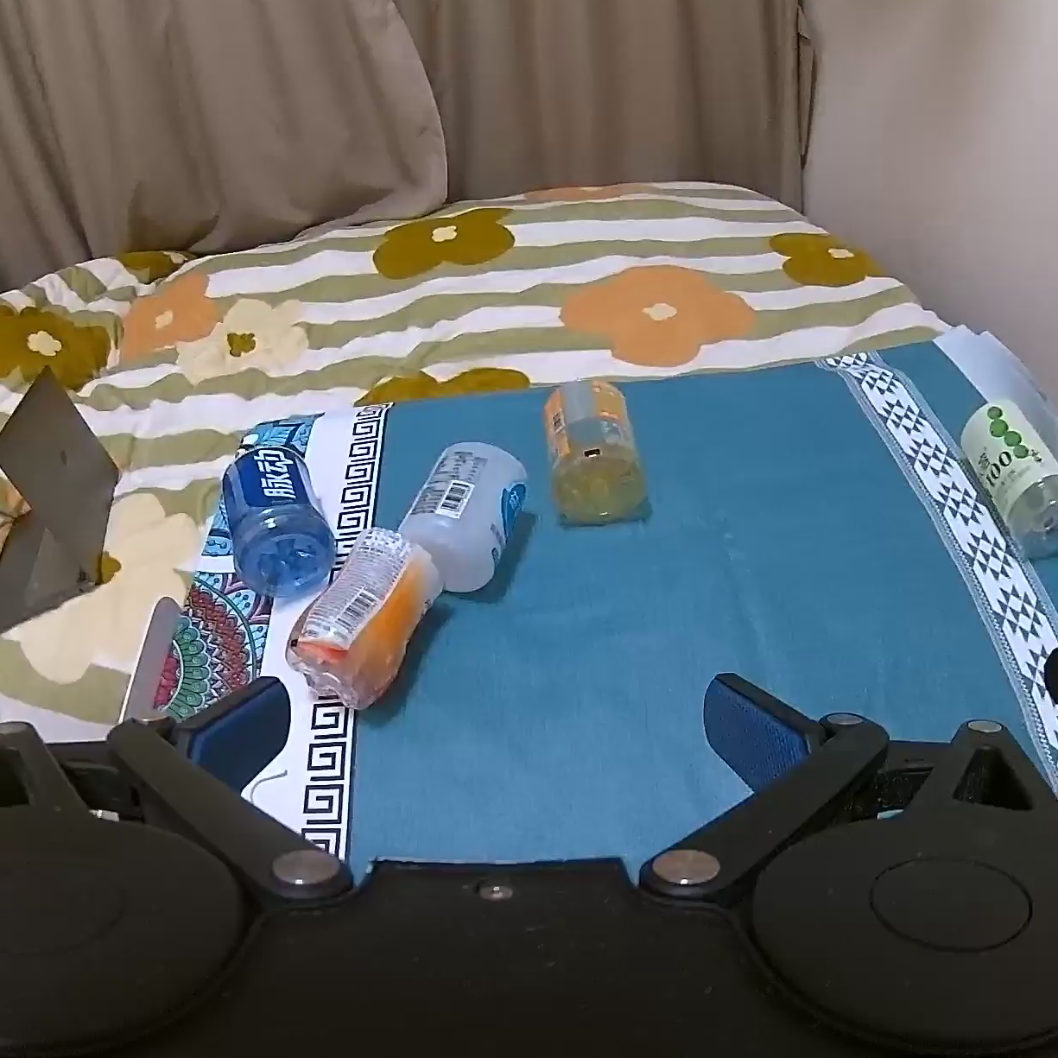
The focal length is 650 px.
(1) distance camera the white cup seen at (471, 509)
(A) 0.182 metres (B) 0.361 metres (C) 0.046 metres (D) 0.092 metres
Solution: B
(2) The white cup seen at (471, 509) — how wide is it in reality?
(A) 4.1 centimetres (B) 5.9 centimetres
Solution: B
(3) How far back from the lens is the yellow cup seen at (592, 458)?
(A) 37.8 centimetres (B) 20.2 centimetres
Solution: A
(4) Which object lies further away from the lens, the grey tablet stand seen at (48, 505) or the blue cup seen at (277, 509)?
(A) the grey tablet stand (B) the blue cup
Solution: A
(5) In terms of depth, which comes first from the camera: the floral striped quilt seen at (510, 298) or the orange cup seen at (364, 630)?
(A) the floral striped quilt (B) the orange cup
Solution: B
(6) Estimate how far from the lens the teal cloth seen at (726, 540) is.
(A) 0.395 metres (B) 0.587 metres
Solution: A
